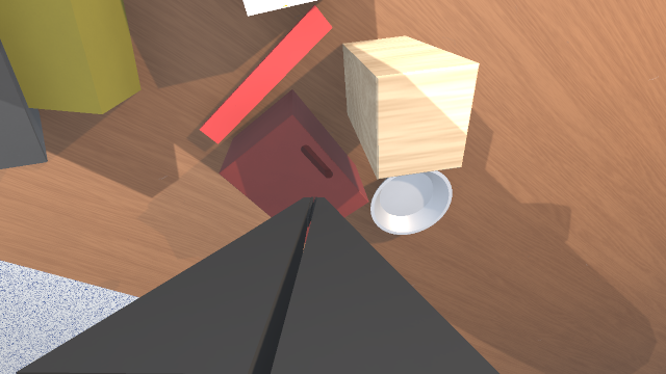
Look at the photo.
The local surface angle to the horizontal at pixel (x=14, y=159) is 34°.
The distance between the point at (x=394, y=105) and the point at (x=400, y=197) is 17.4 cm.
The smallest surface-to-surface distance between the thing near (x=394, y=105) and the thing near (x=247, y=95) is 1.4 cm.
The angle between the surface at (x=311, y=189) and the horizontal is 0°.
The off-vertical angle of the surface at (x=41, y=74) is 90°.
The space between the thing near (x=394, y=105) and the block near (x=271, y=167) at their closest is 2.3 cm.
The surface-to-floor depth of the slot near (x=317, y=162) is 1.2 cm.
